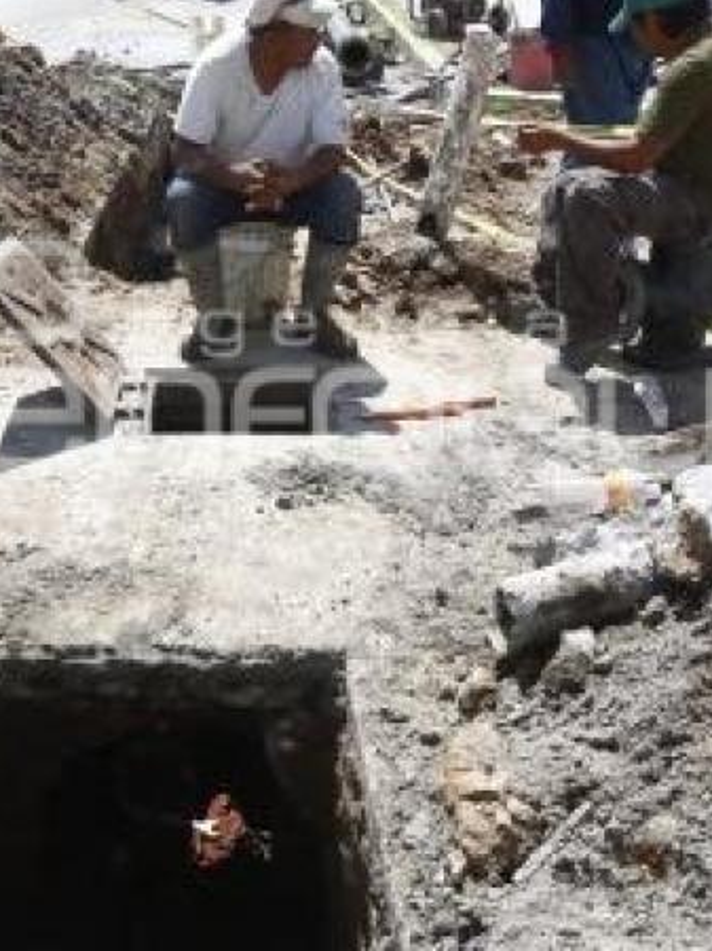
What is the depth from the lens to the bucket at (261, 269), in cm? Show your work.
Opposite edges: (256, 221), (256, 329)
Real size parallel to the image plane ≈ 40.2 cm
Apparent size = 329 − 221 = 108 px
Focal length ≈ 1460 px
Distance from the camera = focal length × real size / apparent size = 1460 × 40.2 / 108 = 543.4 cm
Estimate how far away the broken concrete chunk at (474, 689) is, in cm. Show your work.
Opposite edges: (476, 666), (476, 716)
Real size parallel to the image plane ≈ 12.3 cm
Apparent size = 716 − 666 = 50 px
Distance from the camera = focal length × real size / apparent size = 1460 × 12.3 / 50 = 359.2 cm
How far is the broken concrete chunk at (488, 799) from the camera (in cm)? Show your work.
Opposite edges: (451, 733), (515, 868)
Real size parallel to the image plane ≈ 33.1 cm
Apparent size = √((515 − 451)² + (868 − 733)²) = 149 px
Distance from the camera = focal length × real size / apparent size = 1460 × 33.1 / 149 = 324.3 cm
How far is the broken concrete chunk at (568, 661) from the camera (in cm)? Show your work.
Opposite edges: (590, 628), (554, 695)
Real size parallel to the image plane ≈ 18.2 cm
Apparent size = √((590 − 554)² + (695 − 628)²) = 76 px
Distance from the camera = focal length × real size / apparent size = 1460 × 18.2 / 76 = 349.6 cm
